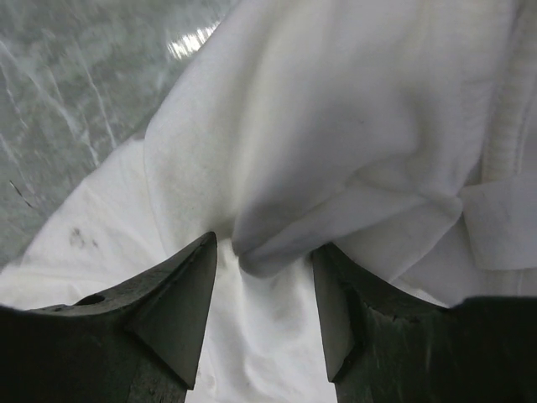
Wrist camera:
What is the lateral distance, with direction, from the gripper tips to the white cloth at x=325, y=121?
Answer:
23 millimeters right
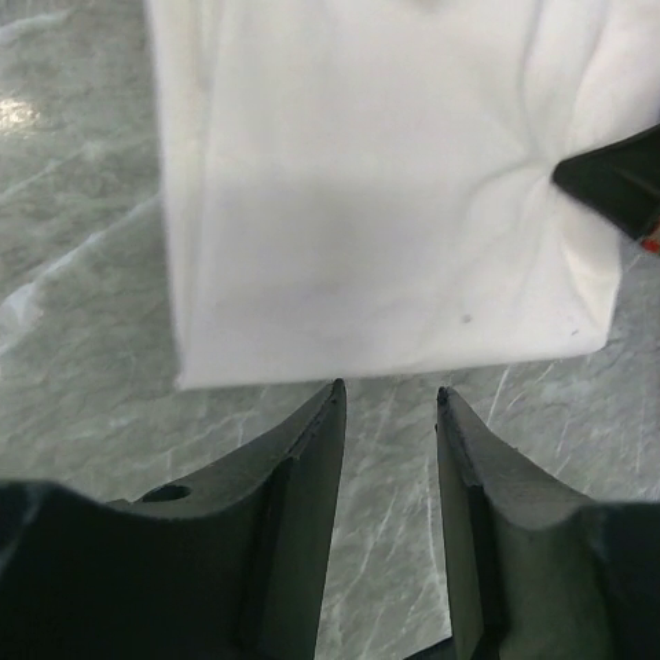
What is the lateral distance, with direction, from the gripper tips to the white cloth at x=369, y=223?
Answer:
16 millimeters left
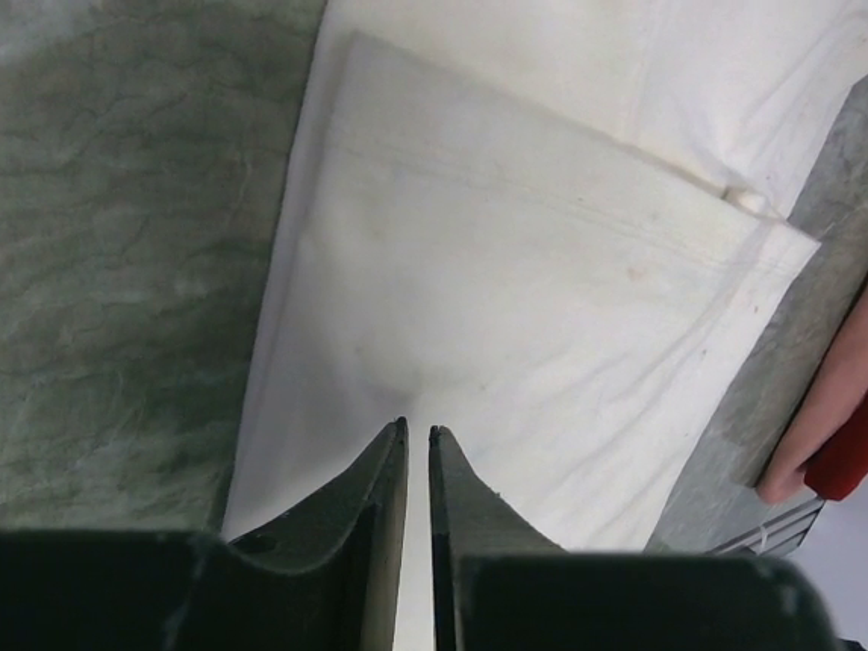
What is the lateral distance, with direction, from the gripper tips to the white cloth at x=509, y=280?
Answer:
26 millimeters right
